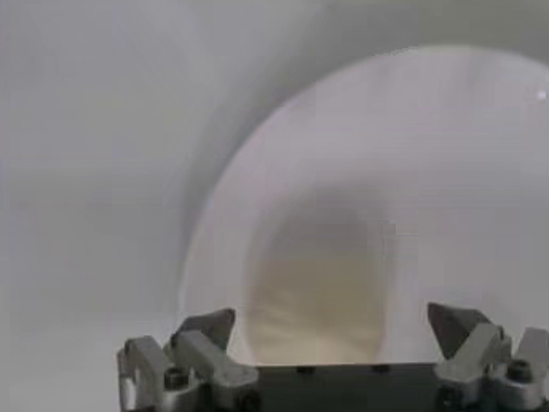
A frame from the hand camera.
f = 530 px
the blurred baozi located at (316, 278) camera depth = 31.5 cm.
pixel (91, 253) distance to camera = 32.4 cm.
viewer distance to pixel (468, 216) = 31.3 cm.
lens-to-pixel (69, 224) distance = 32.5 cm.
